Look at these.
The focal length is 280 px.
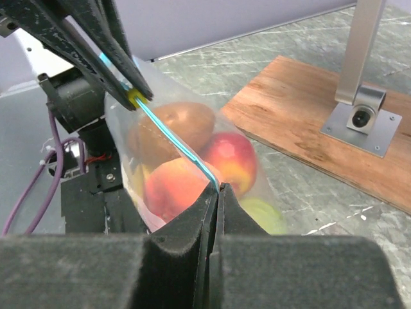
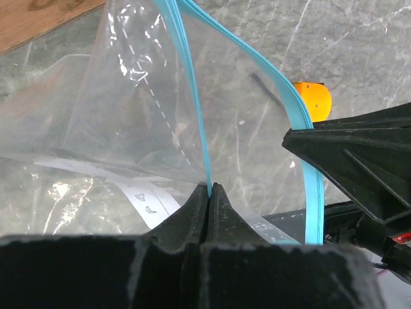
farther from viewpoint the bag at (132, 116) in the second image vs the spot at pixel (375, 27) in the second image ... spot at pixel (375, 27) in the second image
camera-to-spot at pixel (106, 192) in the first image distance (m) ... 0.435
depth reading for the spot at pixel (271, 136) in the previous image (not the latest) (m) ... 0.443
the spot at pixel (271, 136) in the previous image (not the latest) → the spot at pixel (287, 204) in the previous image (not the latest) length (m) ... 0.119
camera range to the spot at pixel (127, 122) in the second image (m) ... 0.302
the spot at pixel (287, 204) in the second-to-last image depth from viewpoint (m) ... 0.376
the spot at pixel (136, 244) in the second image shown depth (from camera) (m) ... 0.035
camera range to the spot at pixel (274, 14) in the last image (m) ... 0.341
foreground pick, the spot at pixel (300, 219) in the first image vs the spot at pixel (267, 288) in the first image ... spot at pixel (267, 288) in the first image
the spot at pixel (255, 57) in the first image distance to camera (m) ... 0.617
